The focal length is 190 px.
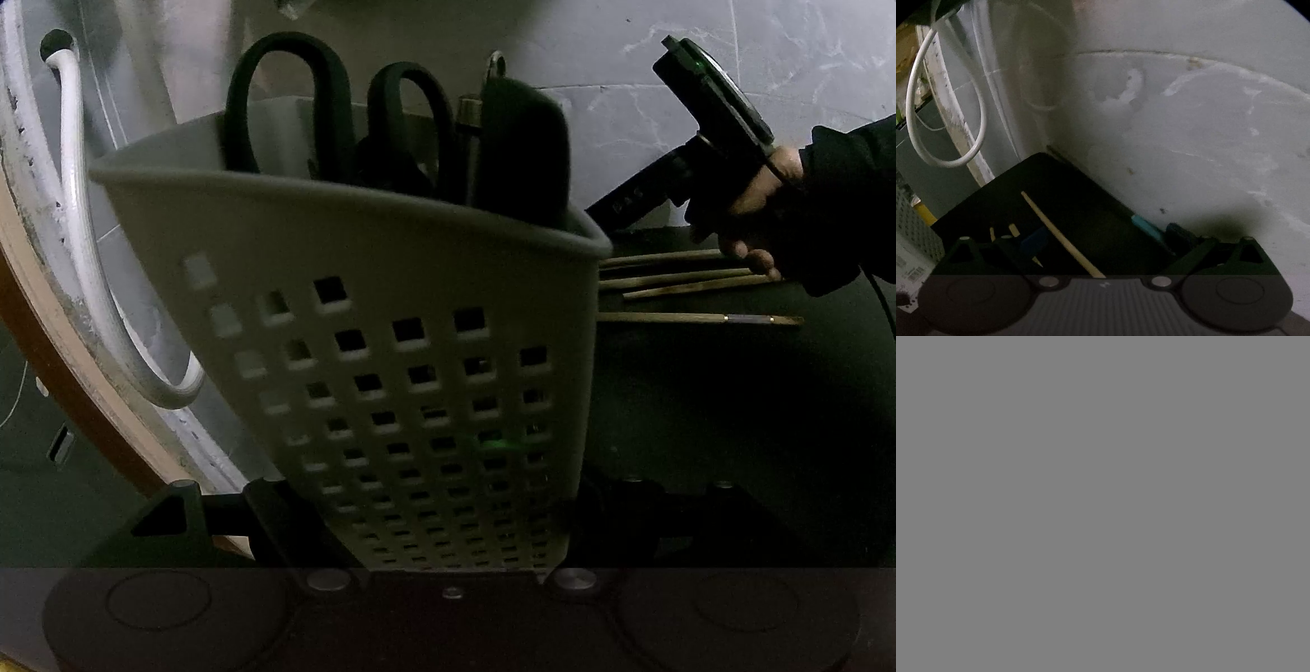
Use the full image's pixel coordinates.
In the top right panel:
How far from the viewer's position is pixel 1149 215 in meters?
0.167

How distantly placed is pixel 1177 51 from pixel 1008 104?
0.348 metres

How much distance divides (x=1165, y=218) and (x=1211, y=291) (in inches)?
4.16

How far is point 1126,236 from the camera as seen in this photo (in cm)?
16.5

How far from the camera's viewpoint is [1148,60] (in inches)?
3.46

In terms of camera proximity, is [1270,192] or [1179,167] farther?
[1179,167]

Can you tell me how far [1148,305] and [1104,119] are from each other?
128 mm

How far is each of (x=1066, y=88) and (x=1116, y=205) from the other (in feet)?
0.401

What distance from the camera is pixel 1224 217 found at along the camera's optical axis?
104 mm

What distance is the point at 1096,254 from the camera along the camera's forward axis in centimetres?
15.6

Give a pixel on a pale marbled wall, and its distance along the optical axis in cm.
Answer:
(1181, 116), 9.4 cm

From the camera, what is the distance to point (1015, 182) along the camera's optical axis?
0.808 ft

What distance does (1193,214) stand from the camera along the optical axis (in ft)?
0.408

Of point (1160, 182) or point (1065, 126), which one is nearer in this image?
point (1160, 182)

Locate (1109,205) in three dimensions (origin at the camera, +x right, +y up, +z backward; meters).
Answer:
(0.003, -0.031, -0.193)

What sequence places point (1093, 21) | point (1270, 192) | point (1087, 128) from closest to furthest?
1. point (1270, 192)
2. point (1093, 21)
3. point (1087, 128)

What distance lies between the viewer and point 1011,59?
0.210 m

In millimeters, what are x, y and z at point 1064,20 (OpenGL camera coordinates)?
(-32, 117, -108)
